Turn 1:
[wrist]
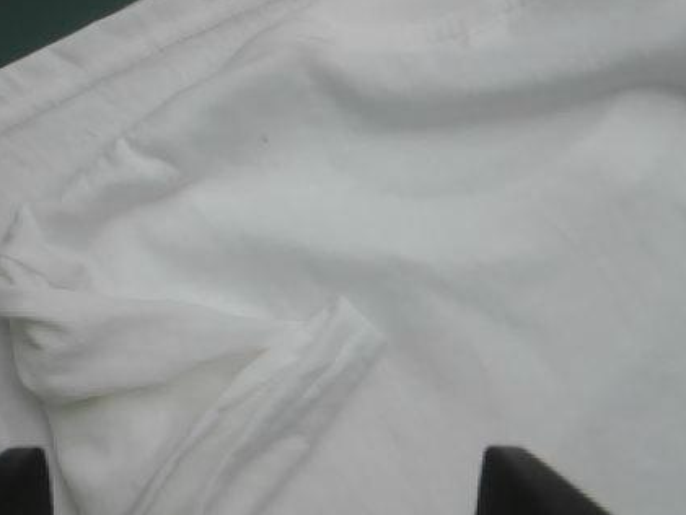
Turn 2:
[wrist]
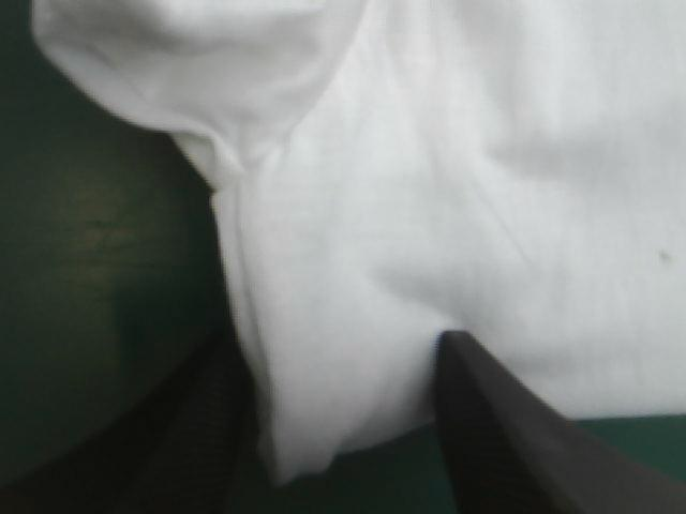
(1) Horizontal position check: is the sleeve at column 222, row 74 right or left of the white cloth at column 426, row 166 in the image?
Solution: left
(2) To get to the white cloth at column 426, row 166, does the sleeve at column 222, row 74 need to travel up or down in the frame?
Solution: down
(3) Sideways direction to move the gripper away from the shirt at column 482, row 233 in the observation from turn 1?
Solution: left
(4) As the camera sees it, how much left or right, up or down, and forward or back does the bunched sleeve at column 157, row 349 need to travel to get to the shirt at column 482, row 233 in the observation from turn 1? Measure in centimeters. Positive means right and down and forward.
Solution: [+11.6, -4.1, +2.8]
